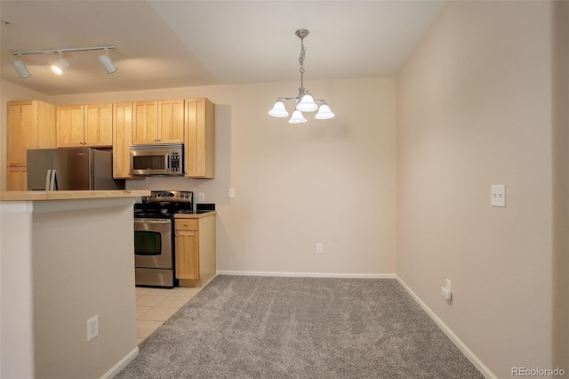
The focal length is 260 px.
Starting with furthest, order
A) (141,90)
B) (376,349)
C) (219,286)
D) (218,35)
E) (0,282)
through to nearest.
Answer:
(141,90)
(219,286)
(218,35)
(376,349)
(0,282)

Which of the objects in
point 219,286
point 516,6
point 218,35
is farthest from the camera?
point 219,286

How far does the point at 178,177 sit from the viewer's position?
12.1 feet

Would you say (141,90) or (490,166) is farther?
(141,90)

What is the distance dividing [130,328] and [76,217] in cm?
88

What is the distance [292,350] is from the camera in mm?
1851

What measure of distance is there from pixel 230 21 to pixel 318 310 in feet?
9.11

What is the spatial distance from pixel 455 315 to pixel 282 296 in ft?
5.22

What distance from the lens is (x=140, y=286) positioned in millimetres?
3160

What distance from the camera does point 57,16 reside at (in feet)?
7.14

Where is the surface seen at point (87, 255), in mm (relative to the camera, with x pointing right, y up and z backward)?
(-1086, -365, -1417)

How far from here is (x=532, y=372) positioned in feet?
4.14

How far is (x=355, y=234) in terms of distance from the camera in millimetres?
3447

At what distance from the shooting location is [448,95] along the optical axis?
204 centimetres

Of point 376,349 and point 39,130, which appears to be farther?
point 39,130

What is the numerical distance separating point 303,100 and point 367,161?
5.30 ft

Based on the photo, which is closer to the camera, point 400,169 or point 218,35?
point 218,35

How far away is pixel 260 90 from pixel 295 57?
848 mm

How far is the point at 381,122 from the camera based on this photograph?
11.1ft

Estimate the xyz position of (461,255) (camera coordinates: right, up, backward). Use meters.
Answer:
(1.28, -0.48, -1.86)

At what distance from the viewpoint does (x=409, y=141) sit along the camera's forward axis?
289 centimetres

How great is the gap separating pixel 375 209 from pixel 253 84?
2.40 meters

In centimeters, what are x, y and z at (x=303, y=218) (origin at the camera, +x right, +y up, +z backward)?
(26, -40, -352)
